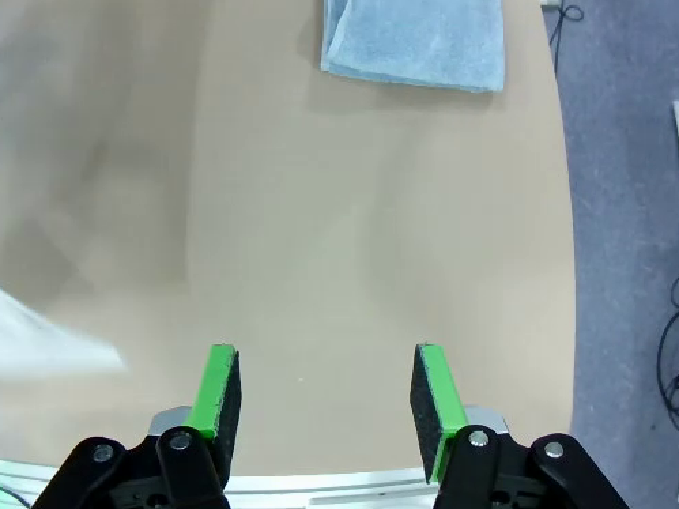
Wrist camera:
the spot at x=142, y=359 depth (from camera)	45.9 cm.
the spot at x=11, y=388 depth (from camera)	46.6 cm.
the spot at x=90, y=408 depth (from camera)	46.4 cm.
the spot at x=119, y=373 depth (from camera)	46.1 cm.
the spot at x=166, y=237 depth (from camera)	44.9 cm.
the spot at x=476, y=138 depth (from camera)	43.8 cm.
